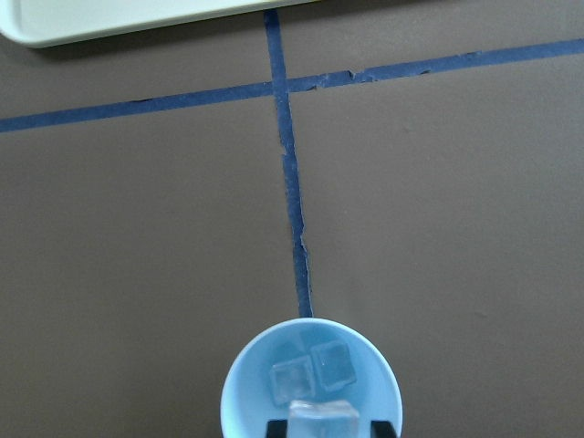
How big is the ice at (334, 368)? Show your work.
Actual size ≈ 2.7 cm
Opposite edges: (327, 343), (340, 389)
Size in pixels = sqrt((340 - 327)^2 + (389 - 343)^2) = 48 px
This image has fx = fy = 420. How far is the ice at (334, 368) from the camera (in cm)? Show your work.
Distance = focal length * actual size / size in pixels = 420 * 2.7 / 48 = 23.6 cm
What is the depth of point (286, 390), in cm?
24.9
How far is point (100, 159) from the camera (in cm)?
28.7
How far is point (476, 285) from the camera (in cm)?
26.3
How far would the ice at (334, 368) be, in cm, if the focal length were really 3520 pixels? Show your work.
Distance = focal length * actual size / size in pixels = 3520 * 2.7 / 48 = 198.0 cm
